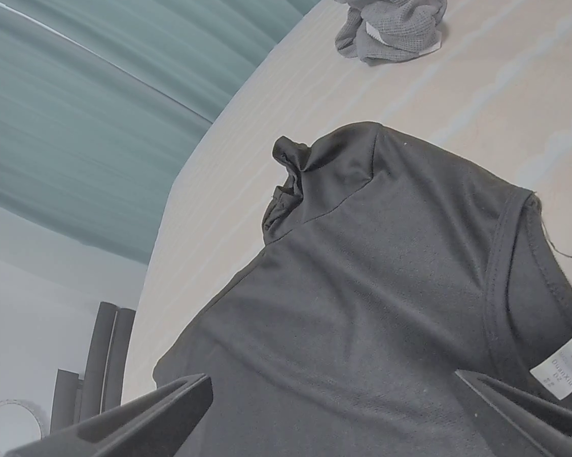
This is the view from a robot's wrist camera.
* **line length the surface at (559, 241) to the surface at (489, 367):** 75 mm
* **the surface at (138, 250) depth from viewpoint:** 2294 mm
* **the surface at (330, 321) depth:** 189 mm
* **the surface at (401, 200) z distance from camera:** 181 mm
